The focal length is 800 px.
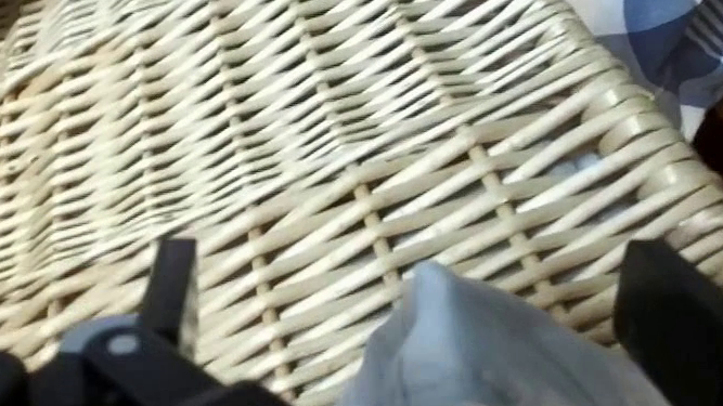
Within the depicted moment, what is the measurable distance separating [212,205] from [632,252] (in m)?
0.208

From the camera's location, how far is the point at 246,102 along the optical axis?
1.208 ft

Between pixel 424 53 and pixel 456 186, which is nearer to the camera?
pixel 456 186

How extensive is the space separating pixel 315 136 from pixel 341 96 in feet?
0.079

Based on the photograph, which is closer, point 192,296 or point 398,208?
point 192,296

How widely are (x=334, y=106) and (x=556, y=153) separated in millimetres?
97

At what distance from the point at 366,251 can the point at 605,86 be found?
0.110 m

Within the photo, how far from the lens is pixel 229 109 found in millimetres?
368

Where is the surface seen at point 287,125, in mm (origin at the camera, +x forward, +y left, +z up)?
(356, 34, 35)

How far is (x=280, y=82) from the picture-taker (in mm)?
371

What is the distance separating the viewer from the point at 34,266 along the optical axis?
1.135 ft

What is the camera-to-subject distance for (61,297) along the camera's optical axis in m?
0.331

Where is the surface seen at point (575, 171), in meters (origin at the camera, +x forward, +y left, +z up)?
(0.307, -0.078, 0.012)

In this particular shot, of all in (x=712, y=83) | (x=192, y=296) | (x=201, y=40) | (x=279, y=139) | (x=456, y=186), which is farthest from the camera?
(x=712, y=83)

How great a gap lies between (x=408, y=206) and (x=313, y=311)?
56 millimetres

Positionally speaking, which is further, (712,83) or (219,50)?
(712,83)

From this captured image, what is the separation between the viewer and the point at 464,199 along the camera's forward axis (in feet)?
1.027

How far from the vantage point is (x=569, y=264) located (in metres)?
0.287

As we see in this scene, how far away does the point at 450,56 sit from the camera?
354mm

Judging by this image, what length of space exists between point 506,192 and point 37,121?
248 mm

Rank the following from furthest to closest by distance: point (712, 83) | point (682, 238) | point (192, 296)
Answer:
point (712, 83) → point (682, 238) → point (192, 296)

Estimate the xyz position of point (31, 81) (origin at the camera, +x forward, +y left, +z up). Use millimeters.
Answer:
(427, 186, 69)

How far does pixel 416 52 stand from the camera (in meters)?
0.357
